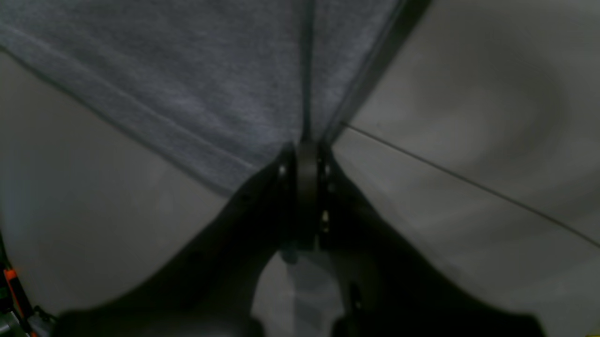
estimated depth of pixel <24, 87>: 0.185 m.
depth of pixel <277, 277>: 0.144 m.
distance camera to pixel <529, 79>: 0.081 m.
